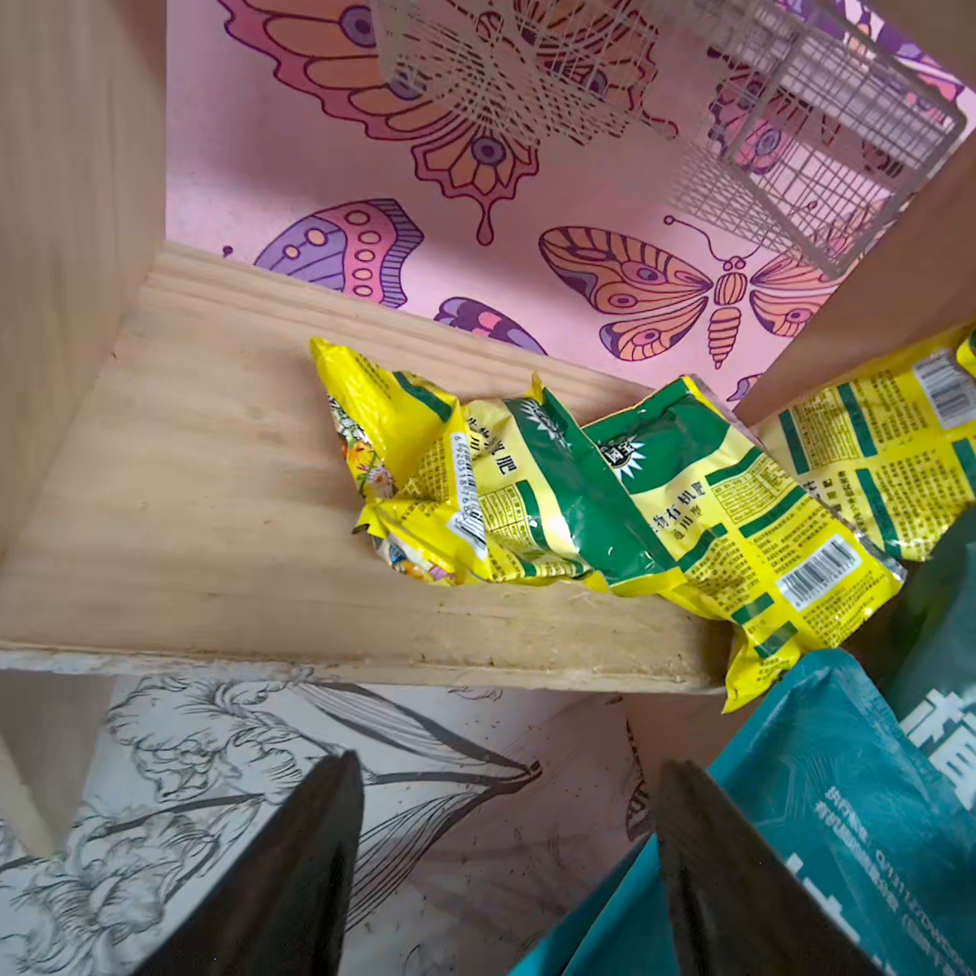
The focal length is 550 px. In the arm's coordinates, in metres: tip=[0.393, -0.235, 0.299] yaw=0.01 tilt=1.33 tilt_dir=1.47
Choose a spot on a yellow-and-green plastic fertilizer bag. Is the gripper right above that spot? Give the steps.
Yellow-and-green plastic fertilizer bag: at (468, 476)
Where the gripper would land: (395, 892)
Offset right in the picture: about -0.008 m, after correcting for the viewing angle (in raw pixels, the point is right of the landing spot)
Offset up in the picture: about 0.086 m
Picture right, in the arm's axes = (cos(yaw), sin(yaw)) = (cos(0.01), sin(0.01)) = (1.000, 0.010)
Picture up, in the arm's axes = (-sin(yaw), cos(yaw)) = (-0.010, 1.000)
Move = offset right * picture right + offset up * picture up = -0.008 * (1.000, 0.010) + 0.086 * (-0.010, 1.000) = (-0.009, 0.086) m
New position = tip + move = (0.393, -0.235) + (-0.009, 0.086) = (0.384, -0.149) m
Distance to move = sqrt((-0.009)^2 + 0.086^2) = 0.086 m
Lined up (within 0.02 m)? 0.086 >= 0.02, so no
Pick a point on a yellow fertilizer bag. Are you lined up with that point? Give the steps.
Yellow fertilizer bag: at (924, 438)
Where the gripper would land: (395, 892)
Offset right in the picture: about 0.198 m
Offset up in the picture: about 0.162 m
Picture right, in the arm's axes = (cos(yaw), sin(yaw)) = (cos(0.01), sin(0.01)) = (1.000, 0.010)
Picture up, in the arm's axes = (-sin(yaw), cos(yaw)) = (-0.010, 1.000)
Move = offset right * picture right + offset up * picture up = 0.198 * (1.000, 0.010) + 0.162 * (-0.010, 1.000) = (0.196, 0.164) m
New position = tip + move = (0.393, -0.235) + (0.196, 0.164) = (0.589, -0.071) m
Distance to move = sqrt(0.196^2 + 0.164^2) = 0.256 m
Lined up (within 0.02 m)? 0.256 >= 0.02, so no
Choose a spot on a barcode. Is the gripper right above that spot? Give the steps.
Barcode: at (826, 567)
Where the gripper would land: (395, 892)
Offset right in the picture: about 0.165 m
Offset up in the picture: about 0.118 m
Picture right, in the arm's axes = (cos(yaw), sin(yaw)) = (cos(0.01), sin(0.01)) = (1.000, 0.010)
Picture up, in the arm's axes = (-sin(yaw), cos(yaw)) = (-0.010, 1.000)
Move = offset right * picture right + offset up * picture up = 0.165 * (1.000, 0.010) + 0.118 * (-0.010, 1.000) = (0.164, 0.120) m
New position = tip + move = (0.393, -0.235) + (0.164, 0.120) = (0.557, -0.115) m
Distance to move = sqrt(0.164^2 + 0.120^2) = 0.203 m
Lined up (within 0.02 m)? 0.203 >= 0.02, so no
